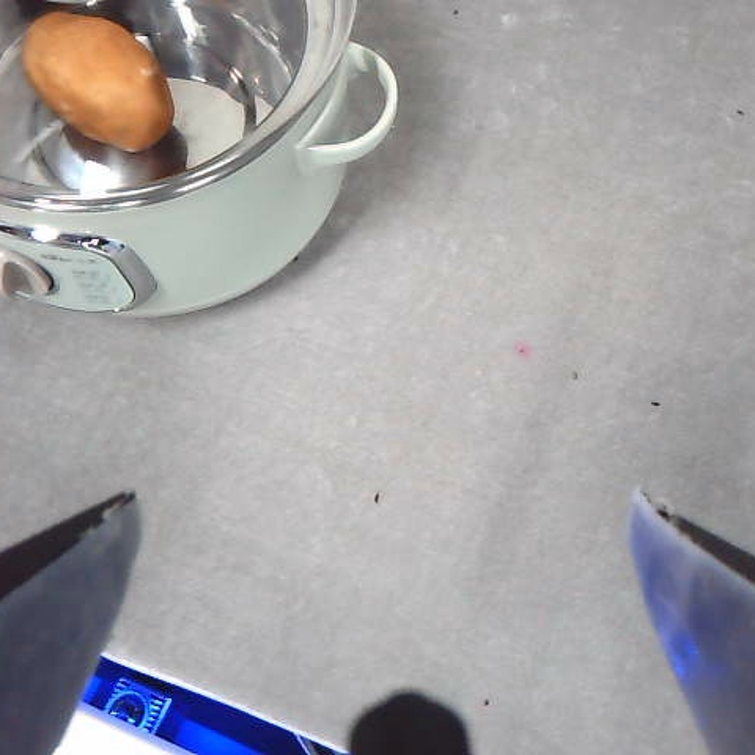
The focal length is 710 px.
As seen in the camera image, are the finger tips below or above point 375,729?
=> The finger tips appear above point 375,729 in the camera image.
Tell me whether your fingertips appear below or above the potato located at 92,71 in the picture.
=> The fingertips appear below the potato located at 92,71 in the picture.
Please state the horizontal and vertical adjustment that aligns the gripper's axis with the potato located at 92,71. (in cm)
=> You'd move 16.0 cm to the left and 8.6 cm up.
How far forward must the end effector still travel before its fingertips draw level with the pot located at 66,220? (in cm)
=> I'd say 20.9 cm.
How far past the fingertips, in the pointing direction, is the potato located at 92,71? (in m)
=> About 0.291 m.
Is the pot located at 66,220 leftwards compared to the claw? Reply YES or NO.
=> YES
